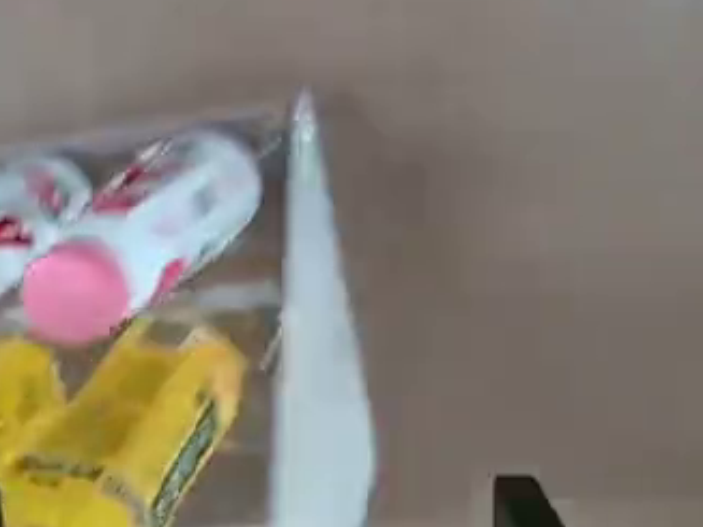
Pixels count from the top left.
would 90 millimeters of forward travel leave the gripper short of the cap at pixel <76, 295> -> yes
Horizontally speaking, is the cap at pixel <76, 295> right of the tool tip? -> no
